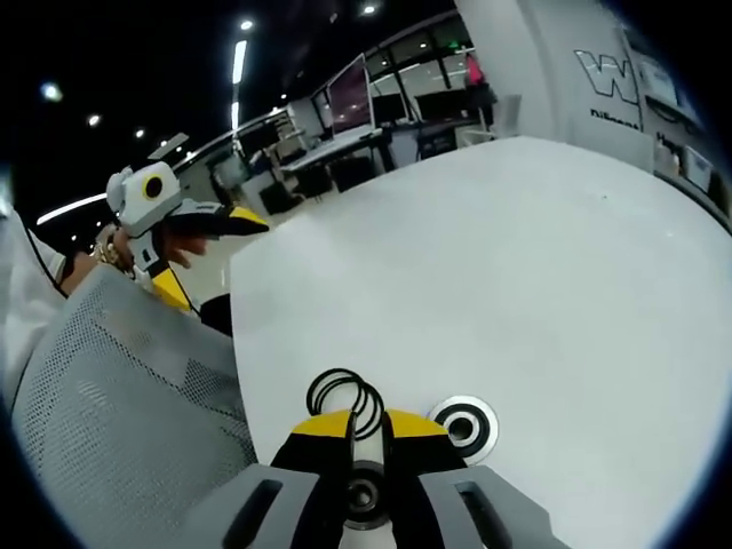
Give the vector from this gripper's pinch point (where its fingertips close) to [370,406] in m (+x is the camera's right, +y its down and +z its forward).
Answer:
(-0.004, 0.017, 0.024)

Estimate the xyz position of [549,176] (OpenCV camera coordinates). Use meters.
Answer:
(0.364, -0.228, 0.349)

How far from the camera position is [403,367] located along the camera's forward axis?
0.166 m

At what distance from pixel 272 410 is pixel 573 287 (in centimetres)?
28.0

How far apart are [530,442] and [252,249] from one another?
49.7 centimetres

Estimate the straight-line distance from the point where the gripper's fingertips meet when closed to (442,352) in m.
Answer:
0.065

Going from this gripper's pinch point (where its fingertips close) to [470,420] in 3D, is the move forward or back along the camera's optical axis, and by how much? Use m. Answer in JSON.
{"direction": "back", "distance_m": 0.020}

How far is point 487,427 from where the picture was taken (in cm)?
10.1

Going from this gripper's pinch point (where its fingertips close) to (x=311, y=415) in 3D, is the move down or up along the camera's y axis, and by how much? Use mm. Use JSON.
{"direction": "down", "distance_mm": 28}

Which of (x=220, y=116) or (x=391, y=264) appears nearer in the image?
(x=391, y=264)

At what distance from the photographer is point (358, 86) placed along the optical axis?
0.475m

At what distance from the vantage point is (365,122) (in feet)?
1.733

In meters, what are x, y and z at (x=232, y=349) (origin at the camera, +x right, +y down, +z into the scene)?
(-0.163, 0.071, 0.251)

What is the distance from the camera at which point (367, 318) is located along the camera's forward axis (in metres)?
0.213

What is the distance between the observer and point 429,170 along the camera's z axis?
19.54 inches

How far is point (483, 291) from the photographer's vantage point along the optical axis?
0.646ft

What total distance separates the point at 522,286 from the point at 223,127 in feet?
18.335

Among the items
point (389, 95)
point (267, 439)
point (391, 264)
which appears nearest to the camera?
point (267, 439)

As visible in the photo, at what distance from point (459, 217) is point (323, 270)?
7.59 inches

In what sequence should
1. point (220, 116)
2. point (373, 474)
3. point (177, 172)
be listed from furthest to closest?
1. point (177, 172)
2. point (220, 116)
3. point (373, 474)

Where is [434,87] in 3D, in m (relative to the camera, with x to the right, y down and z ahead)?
(0.899, -2.808, 2.402)

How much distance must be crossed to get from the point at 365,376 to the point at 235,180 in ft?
17.454

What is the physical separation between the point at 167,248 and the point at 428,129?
6.582 feet

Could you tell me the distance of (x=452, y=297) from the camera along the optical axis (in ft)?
0.663

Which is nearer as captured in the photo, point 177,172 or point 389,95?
point 389,95

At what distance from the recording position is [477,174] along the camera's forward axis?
0.417m

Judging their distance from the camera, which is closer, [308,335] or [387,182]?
[308,335]
